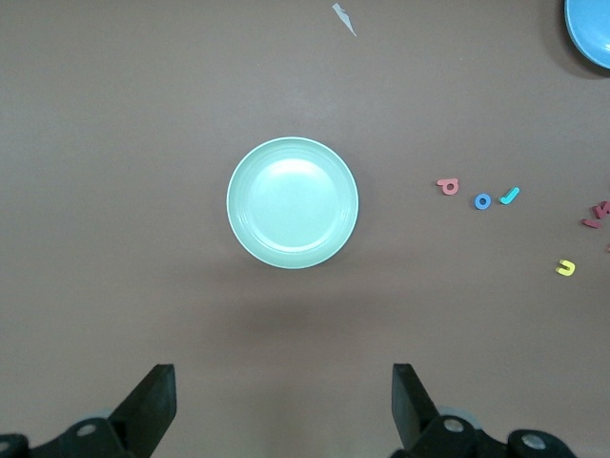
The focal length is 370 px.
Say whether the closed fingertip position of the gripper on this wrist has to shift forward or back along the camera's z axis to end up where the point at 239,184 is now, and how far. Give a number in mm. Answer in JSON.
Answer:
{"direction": "forward", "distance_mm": 393}

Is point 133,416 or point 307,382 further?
point 307,382

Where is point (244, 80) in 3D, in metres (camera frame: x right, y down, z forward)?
(-0.095, -0.228, 0.550)

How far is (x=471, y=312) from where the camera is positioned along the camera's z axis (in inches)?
23.99

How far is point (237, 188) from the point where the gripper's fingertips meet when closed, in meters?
0.423

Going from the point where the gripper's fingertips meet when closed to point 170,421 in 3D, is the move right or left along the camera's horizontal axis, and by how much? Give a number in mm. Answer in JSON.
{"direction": "left", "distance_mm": 43}

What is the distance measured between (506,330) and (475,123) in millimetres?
344

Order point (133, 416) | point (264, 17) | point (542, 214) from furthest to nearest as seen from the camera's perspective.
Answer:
1. point (542, 214)
2. point (264, 17)
3. point (133, 416)

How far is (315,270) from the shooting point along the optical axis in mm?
596

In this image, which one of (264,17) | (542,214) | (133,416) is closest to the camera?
(133,416)

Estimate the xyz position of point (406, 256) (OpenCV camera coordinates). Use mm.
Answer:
(158, 37, 594)

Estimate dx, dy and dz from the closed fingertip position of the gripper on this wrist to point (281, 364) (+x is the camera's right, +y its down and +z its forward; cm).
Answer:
(-3.4, 15.7, 45.5)

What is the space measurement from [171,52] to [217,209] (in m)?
0.241

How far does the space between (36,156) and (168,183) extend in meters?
0.205

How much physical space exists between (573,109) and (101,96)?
0.718 meters

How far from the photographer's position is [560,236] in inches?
23.28

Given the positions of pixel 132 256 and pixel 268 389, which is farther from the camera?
pixel 268 389

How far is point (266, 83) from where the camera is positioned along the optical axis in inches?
21.70

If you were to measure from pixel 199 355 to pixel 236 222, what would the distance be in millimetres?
239

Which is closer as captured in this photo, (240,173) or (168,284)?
(240,173)

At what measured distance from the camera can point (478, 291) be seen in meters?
0.604

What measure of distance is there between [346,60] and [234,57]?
16.6 cm

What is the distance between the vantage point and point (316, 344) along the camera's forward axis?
2.017ft

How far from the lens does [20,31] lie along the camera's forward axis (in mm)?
535

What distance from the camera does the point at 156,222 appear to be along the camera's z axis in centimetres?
58.1

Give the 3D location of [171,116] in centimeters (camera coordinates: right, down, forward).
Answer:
(-20.7, -17.6, 55.6)

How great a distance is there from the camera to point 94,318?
0.604 meters
